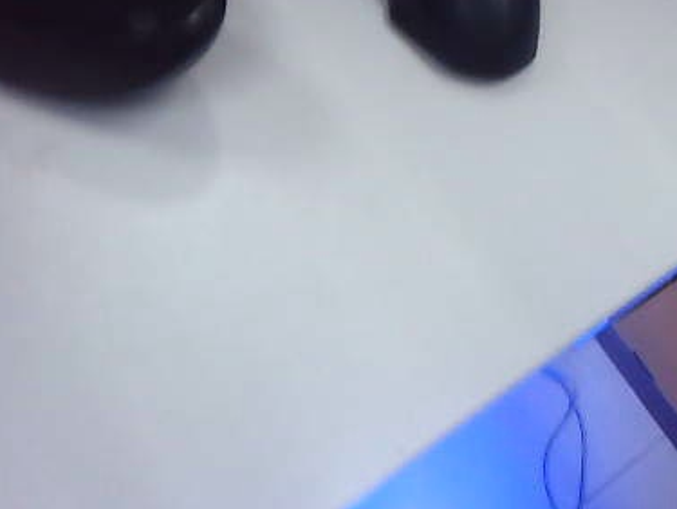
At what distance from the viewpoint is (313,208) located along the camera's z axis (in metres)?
0.294

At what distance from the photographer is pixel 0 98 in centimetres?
28.7

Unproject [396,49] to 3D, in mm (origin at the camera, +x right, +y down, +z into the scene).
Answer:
(23, -83, 333)

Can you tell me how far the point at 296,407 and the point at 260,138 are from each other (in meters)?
0.100

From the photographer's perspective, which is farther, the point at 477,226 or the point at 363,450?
the point at 477,226

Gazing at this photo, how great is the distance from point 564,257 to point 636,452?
0.905 m

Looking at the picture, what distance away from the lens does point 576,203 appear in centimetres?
32.0

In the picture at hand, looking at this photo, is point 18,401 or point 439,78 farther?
point 439,78

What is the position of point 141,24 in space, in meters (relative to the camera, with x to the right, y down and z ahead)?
(-0.059, -0.070, 0.262)

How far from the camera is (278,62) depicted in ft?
1.043

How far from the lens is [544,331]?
292mm

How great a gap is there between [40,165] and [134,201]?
31 millimetres

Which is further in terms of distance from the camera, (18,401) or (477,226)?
(477,226)

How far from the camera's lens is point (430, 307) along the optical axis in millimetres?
287

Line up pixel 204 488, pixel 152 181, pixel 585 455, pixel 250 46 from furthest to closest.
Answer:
pixel 585 455 > pixel 250 46 > pixel 152 181 > pixel 204 488

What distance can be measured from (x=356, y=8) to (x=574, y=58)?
9.8cm

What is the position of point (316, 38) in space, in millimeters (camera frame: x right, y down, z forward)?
(-8, -84, 327)

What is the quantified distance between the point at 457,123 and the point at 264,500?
0.535ft

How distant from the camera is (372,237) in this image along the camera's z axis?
0.294m

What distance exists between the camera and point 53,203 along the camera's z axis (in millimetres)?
275

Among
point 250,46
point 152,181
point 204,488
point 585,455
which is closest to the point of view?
point 204,488

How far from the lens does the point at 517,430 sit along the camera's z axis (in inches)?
42.50

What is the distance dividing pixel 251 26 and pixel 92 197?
9.4 cm
